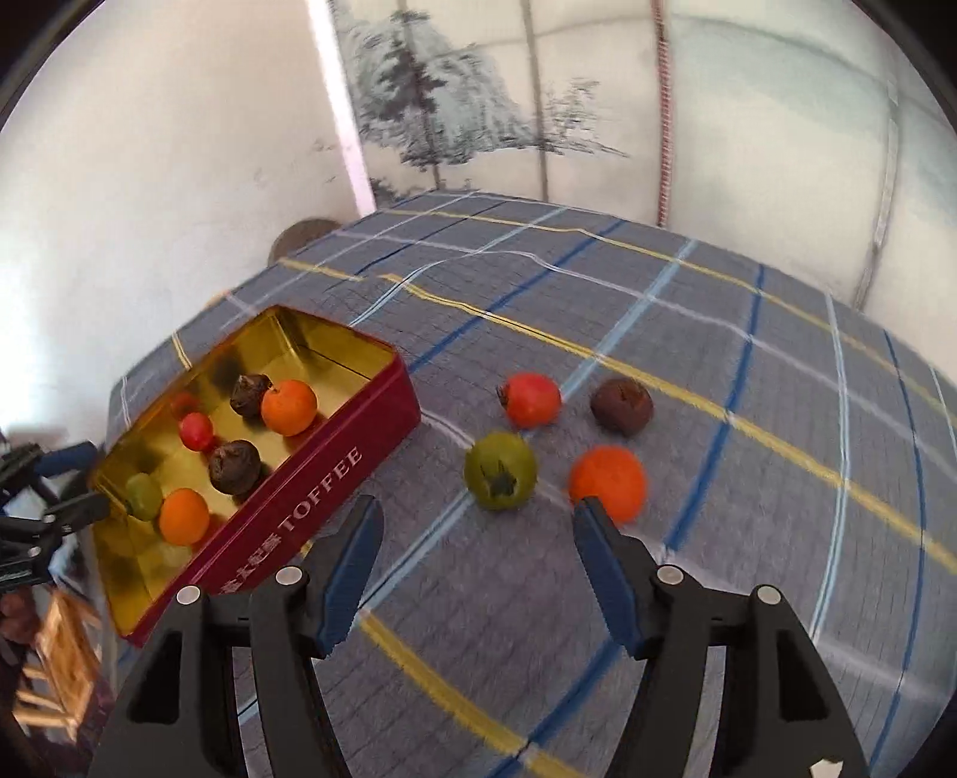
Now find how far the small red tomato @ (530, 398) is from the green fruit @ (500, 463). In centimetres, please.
5.2

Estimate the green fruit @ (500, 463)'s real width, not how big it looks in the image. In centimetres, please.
3.4

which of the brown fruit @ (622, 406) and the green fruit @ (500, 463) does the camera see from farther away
brown fruit

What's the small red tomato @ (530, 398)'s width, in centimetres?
3.4

